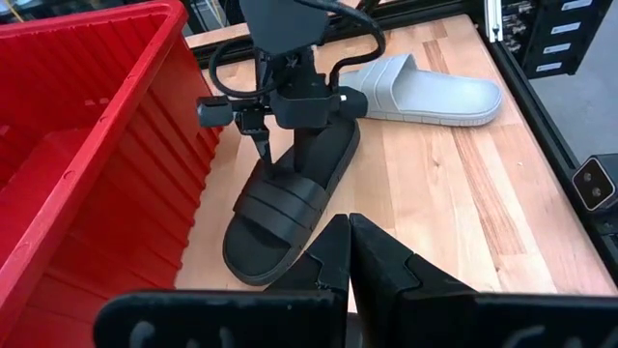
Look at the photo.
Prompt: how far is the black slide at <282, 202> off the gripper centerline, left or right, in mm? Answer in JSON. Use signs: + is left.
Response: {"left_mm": 45}

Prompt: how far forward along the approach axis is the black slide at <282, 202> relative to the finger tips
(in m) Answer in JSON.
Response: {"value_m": 0.235}

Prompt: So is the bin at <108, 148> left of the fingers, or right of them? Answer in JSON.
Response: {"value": "left"}

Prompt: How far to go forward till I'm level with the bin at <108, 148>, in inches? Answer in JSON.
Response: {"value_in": 7.0}

